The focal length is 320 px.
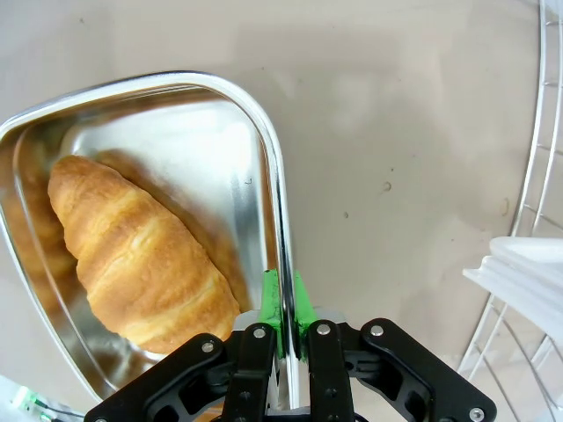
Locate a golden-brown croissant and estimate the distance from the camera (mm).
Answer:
(142, 255), 143 mm

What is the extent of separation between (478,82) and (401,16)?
53 millimetres

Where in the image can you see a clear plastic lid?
(519, 273)

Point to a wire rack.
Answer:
[528, 176]

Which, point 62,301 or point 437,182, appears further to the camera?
point 62,301

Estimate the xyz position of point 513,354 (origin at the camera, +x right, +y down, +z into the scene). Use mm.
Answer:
(203, 119, 210)

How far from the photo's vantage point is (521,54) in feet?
0.404

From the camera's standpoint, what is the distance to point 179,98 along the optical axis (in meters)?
0.143

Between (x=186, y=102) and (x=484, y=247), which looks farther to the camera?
(x=484, y=247)

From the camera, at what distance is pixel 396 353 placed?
8.9 centimetres

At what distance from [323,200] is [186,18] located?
0.116 meters

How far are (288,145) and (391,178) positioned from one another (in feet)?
0.181

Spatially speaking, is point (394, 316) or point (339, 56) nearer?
point (339, 56)

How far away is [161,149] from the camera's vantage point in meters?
0.154

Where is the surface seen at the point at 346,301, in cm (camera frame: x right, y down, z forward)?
(4.0, 5.1, 19.1)

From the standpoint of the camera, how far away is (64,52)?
13.7 cm

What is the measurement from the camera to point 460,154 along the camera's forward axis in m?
0.150

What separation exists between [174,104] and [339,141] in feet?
0.272

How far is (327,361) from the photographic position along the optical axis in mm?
86

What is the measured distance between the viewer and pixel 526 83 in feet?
0.425
